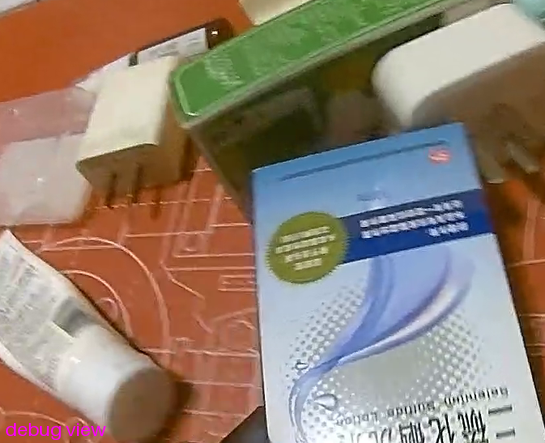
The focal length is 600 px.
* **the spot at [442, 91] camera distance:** 6.5 in
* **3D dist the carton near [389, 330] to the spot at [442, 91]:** 3.0 in
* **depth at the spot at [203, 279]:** 8.6 in
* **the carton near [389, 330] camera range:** 4.9 in
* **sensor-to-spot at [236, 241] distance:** 8.7 in
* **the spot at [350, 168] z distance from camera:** 5.9 in
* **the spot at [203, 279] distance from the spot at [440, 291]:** 4.3 in
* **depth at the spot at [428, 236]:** 5.3 in
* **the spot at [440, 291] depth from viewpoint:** 5.0 in
